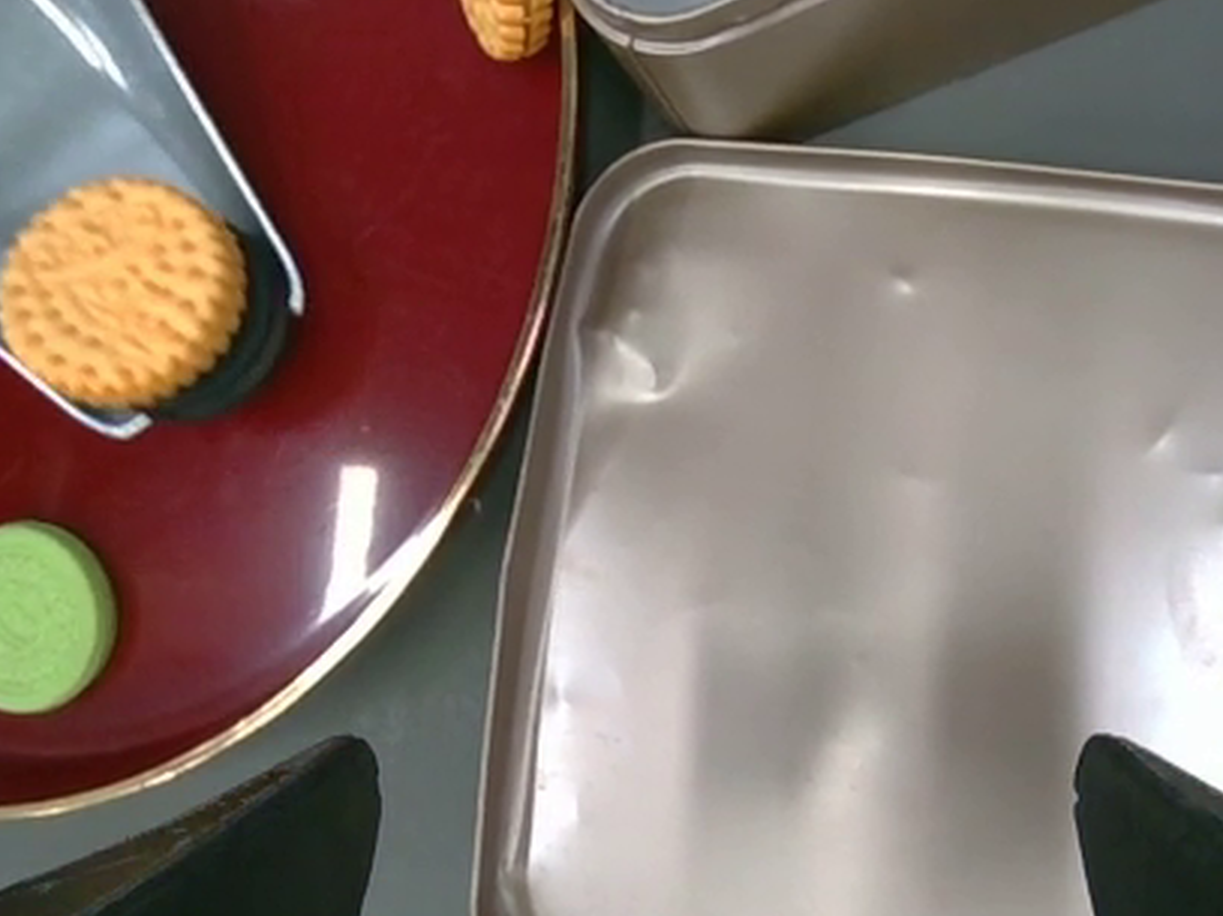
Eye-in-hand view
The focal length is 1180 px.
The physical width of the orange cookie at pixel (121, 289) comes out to 0.049 metres.
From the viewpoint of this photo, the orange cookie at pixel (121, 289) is 0.236 metres away.
